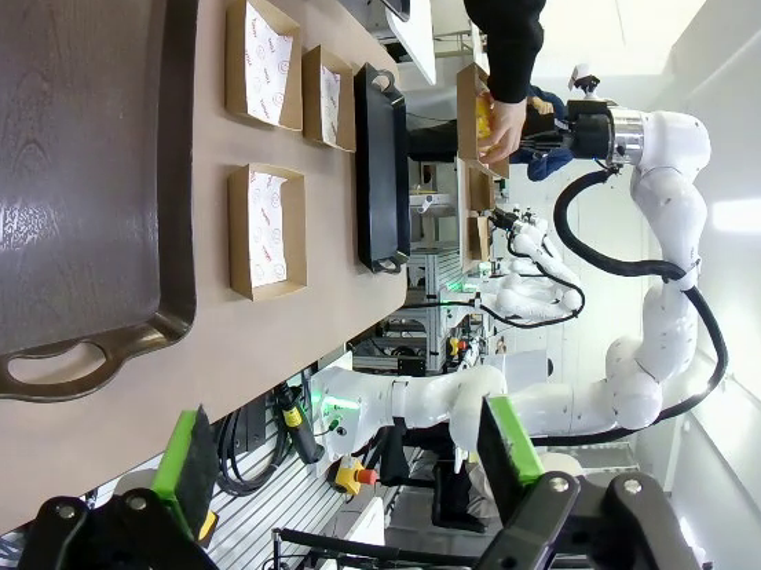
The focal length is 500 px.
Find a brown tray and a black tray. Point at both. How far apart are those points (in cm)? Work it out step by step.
Brown tray: at (63, 8), depth ≈ 28.5 cm
Black tray: at (383, 150), depth ≈ 99.4 cm
Difference in the image plane ≈ 25.2 cm
Depth difference = 99.4 - 28.5 = 70.9 cm
Distance = sqrt(difference in the image plane^2 + depth difference^2) = sqrt(25.2^2 + 70.9^2) = 75.2 cm
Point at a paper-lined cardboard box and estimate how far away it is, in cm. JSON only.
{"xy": [263, 80], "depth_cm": 56.8}
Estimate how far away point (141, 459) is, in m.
0.366
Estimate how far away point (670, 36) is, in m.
3.466
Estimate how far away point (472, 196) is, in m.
2.591
